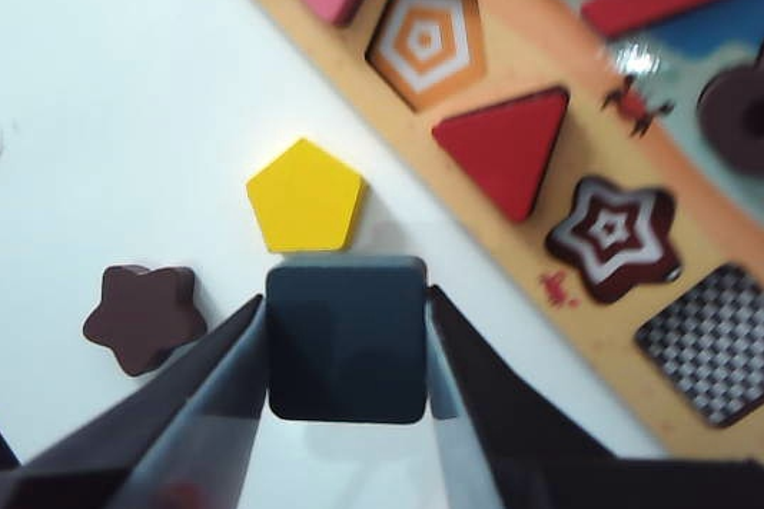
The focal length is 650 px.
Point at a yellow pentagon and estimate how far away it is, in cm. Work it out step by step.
Position in the image: (306, 199)
Edges: (248, 197), (365, 193)
Size in pixels = √((365 - 248)² + (197 - 193)²) = 117 px
Actual size ≈ 3.5 cm
Depth = focal length × actual size / size in pixels = 650 × 3.5 / 117 = 19.4 cm
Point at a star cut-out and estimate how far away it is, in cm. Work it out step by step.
Position in the image: (615, 235)
Edges: (605, 179), (618, 301)
Size in pixels = √((618 - 605)² + (301 - 179)²) = 123 px
Actual size ≈ 3.3 cm
Depth = focal length × actual size / size in pixels = 650 × 3.3 / 123 = 17.4 cm
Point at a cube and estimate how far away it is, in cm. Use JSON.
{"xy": [345, 339], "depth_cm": 11.4}
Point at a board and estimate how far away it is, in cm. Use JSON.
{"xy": [391, 117], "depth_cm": 19.0}
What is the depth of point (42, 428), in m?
0.209
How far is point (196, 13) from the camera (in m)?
0.205
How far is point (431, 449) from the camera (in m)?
0.195
